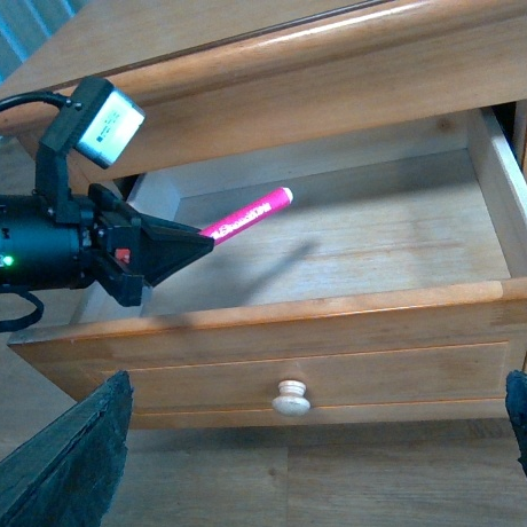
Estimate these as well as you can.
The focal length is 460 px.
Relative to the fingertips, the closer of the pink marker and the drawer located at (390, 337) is the drawer.
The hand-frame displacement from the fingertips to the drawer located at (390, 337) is 5.8 cm to the right, 8.8 cm down and 13.3 cm forward.
